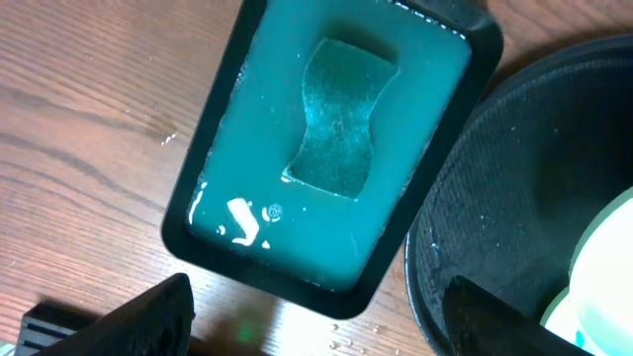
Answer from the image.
The real-world distance between the sponge at column 341, row 119 and the dark teal rectangular tray at column 228, row 159 is approximately 4.2 in.
Of point column 138, row 237 and the sponge at column 341, row 119, nearest the camera position is the sponge at column 341, row 119.
A straight line from point column 127, row 260 to point column 526, row 204 would be 15.2 in long.
The dark teal rectangular tray at column 228, row 159 has a depth from the camera of 11.2 in.
